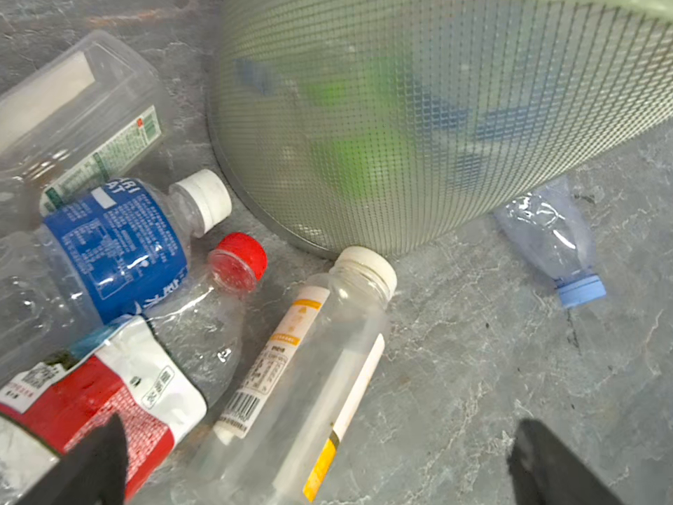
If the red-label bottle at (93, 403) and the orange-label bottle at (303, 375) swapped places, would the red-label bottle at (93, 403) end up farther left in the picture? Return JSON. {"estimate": "no"}
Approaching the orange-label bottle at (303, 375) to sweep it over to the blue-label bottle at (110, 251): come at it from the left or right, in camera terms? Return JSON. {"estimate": "right"}
